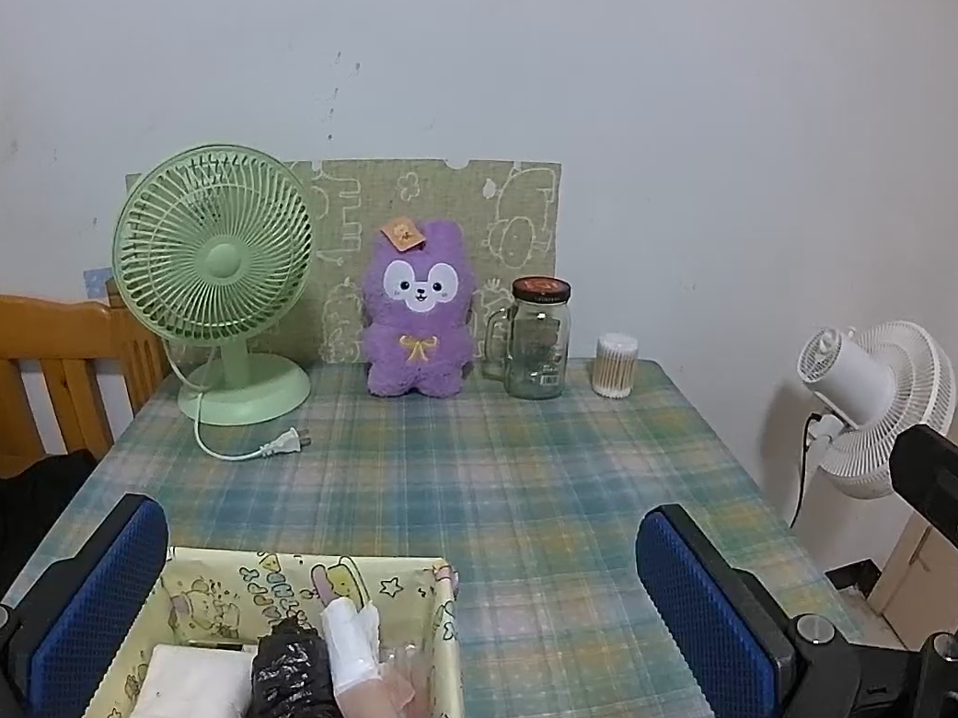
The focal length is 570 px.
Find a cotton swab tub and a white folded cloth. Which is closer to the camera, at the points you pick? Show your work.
Cotton swab tub: pixel (616, 364), depth ≈ 67.5 cm
White folded cloth: pixel (190, 703), depth ≈ 23.5 cm
Compare the depths: 23.5 < 67.5
Closer to the camera: white folded cloth
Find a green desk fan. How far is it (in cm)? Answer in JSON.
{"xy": [218, 271], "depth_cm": 53.2}
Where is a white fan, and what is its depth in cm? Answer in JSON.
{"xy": [871, 395], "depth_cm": 60.8}
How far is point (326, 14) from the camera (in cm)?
62.8
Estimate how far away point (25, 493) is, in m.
0.80
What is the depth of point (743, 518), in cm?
45.2
